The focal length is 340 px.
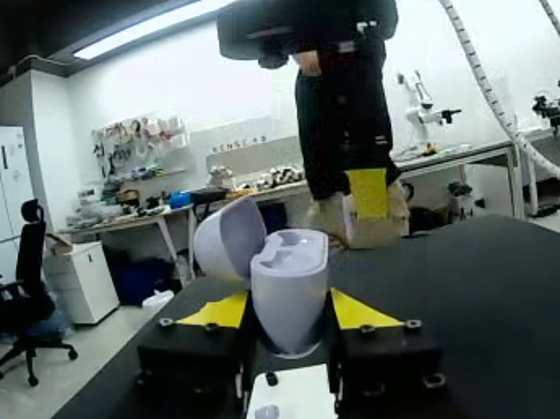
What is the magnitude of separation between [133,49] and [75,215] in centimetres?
189.4

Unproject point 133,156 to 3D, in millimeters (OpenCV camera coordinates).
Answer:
(-1520, -511, 3302)

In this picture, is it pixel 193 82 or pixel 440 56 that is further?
pixel 193 82

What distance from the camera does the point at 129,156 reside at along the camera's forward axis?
331.2cm

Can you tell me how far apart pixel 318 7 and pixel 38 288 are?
2.426 m

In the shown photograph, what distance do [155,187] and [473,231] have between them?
125.51 inches

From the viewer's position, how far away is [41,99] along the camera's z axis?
115.50 inches

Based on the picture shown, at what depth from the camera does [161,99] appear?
3.214 metres

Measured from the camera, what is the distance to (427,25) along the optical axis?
266.7cm

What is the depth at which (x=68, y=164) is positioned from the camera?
3305 millimetres

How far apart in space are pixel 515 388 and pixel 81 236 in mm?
3589

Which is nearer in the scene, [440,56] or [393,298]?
[393,298]

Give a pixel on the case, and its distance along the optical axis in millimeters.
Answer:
(288, 288), 106 millimeters

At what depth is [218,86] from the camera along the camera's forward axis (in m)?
3.118

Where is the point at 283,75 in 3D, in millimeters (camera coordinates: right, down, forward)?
(24, -1242, 3019)

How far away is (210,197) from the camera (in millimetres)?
2666

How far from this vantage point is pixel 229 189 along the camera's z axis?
292.0 cm

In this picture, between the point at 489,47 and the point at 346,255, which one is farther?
the point at 489,47
